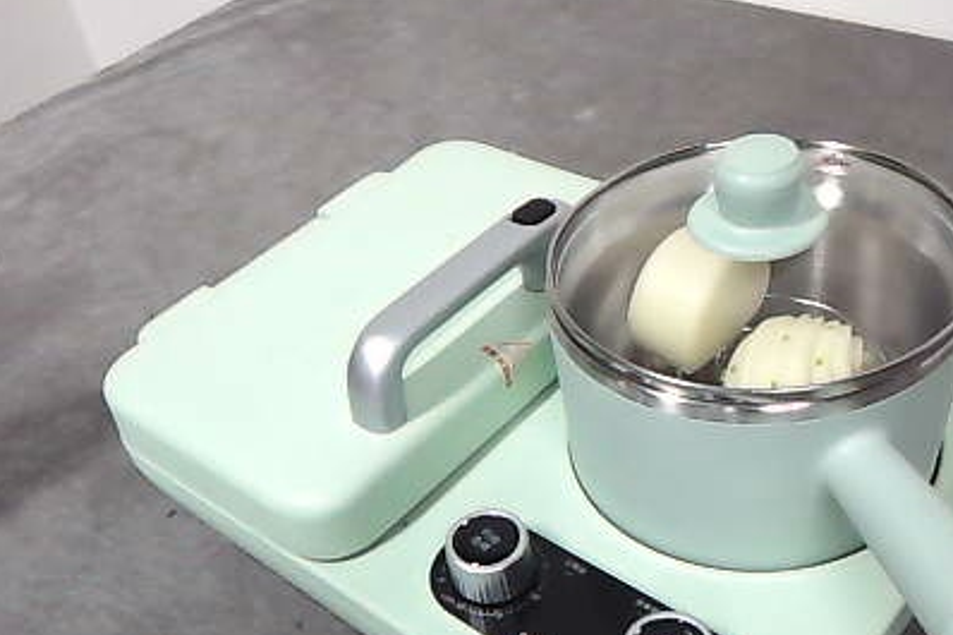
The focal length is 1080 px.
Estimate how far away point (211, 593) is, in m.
0.514
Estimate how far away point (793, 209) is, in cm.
37.2
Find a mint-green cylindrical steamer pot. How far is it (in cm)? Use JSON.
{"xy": [726, 478], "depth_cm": 37.5}
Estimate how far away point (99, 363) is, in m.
0.652
